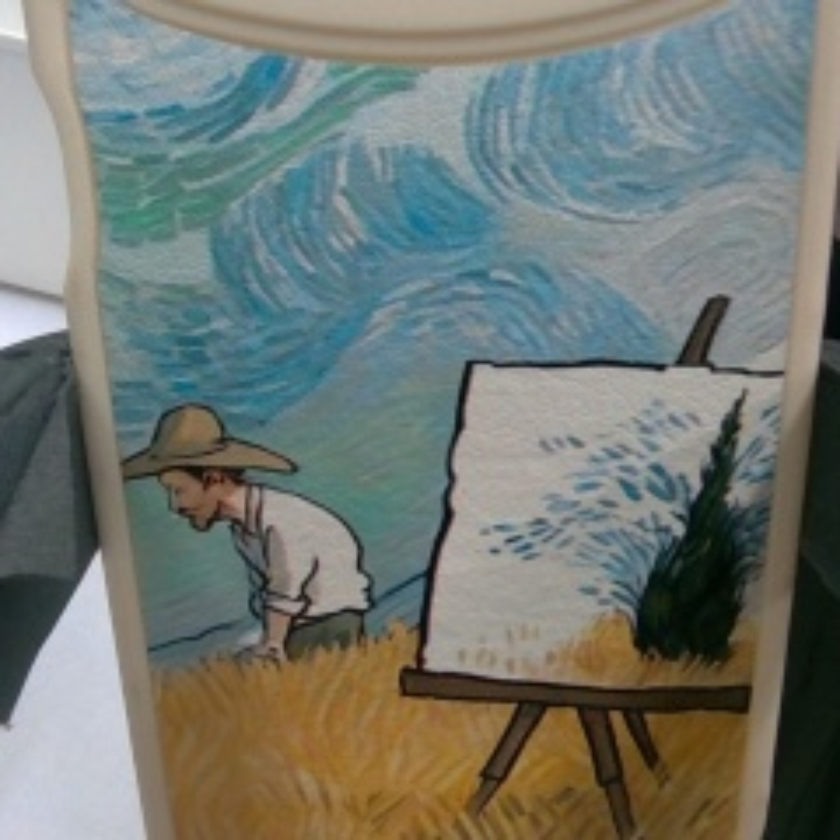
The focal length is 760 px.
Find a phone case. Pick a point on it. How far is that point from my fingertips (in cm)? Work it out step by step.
Where the fingertips would meet: at (440, 387), depth ≈ 10.8 cm
Phone case: at (449, 218), depth ≈ 7.2 cm
Forward = object depth - fingertip depth = 7.2 - 10.8 = -3.6 cm
Right of the fingertips ≈ -0.1 cm
Down from the fingertips ≈ -1.4 cm
Distance = sqrt(forward^2 + right^2 + down^2) = sqrt((-3.6)^2 + (-0.1)^2 + (-1.4)^2) = 3.9 cm
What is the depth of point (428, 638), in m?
0.08
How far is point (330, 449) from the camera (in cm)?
7.7
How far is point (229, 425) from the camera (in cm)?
7.6
